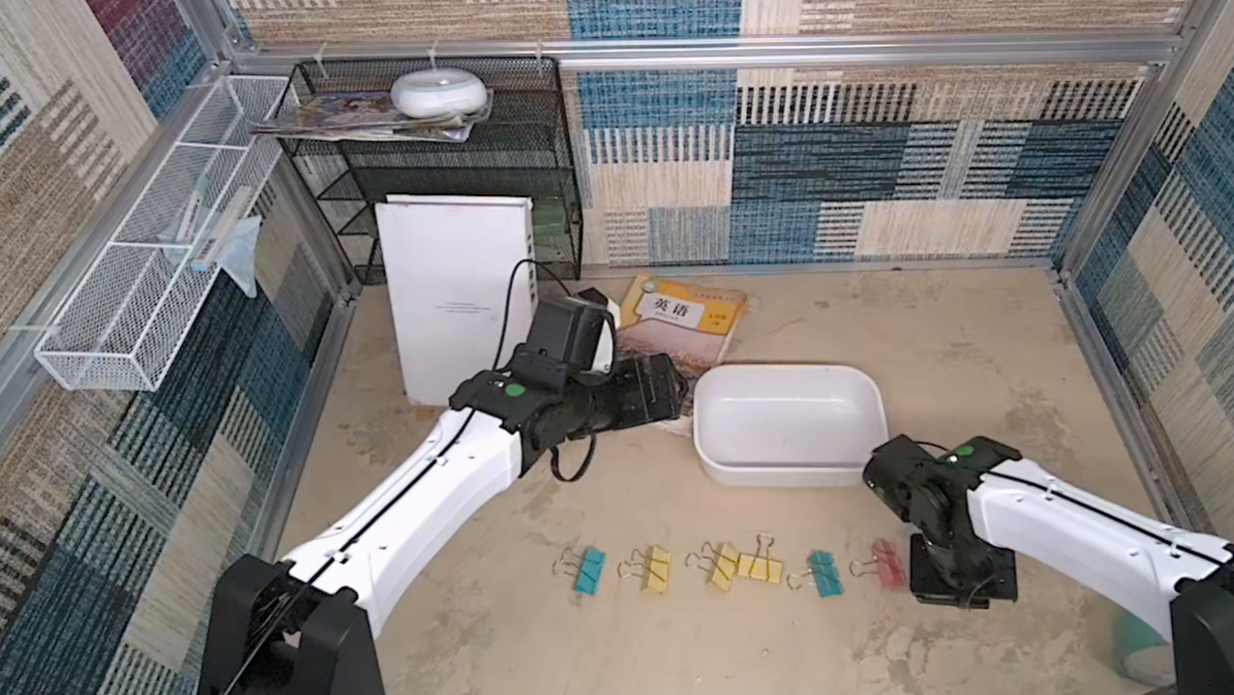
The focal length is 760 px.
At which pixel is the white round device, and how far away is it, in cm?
(433, 93), 87.5 cm
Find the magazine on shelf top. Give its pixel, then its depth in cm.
(372, 115), 92.0 cm
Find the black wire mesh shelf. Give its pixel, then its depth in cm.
(519, 149), 110.0 cm
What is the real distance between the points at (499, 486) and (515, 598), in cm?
37.9
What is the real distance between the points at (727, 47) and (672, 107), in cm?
11.0
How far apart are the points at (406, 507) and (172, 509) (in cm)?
52.7
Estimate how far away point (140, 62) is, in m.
0.814
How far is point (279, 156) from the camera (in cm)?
89.2
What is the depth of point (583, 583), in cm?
89.4
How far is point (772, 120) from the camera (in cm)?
106.4
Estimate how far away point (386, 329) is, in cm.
94.6
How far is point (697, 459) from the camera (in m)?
0.945
